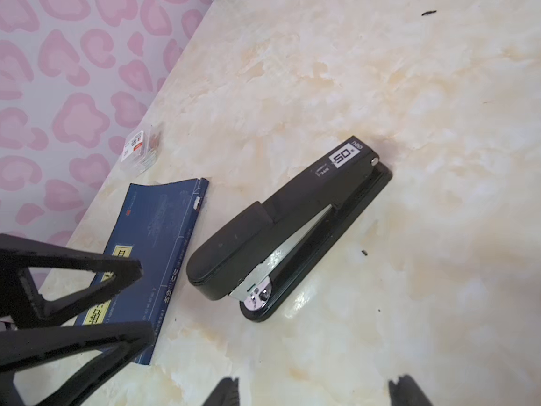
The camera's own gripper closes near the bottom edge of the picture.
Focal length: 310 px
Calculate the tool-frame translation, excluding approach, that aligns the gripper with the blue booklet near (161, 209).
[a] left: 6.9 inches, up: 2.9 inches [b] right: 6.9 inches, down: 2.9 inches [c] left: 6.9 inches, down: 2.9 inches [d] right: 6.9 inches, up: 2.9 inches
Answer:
c
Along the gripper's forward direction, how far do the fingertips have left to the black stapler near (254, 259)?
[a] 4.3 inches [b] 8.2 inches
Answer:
a
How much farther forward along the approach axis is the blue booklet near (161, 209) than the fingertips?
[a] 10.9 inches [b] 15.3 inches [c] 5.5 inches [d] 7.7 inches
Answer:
a
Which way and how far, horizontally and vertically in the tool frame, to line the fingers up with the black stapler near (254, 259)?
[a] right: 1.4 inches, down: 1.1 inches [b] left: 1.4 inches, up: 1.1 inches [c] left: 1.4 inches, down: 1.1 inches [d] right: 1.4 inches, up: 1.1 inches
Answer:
c
